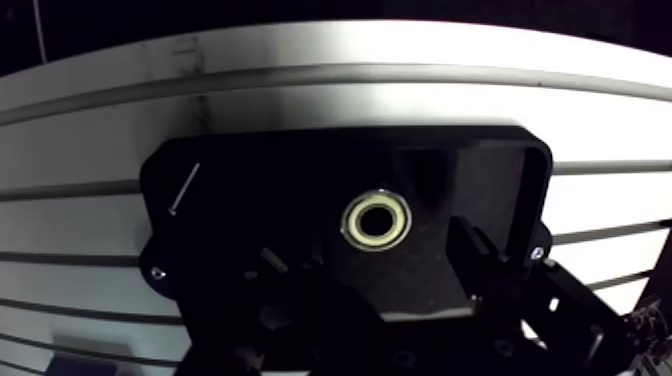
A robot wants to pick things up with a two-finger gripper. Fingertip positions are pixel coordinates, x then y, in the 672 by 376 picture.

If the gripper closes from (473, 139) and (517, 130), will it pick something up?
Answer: No

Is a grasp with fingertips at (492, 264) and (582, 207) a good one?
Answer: No

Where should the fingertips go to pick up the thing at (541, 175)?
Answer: [[453, 176], [494, 94]]

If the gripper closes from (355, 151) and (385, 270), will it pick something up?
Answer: No

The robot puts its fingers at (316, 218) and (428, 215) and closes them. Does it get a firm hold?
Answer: Yes

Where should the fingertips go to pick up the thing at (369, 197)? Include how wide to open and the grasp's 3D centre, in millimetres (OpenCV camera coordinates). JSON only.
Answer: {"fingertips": [[320, 232], [428, 201]], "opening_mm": 56, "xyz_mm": [26, 12, 188]}

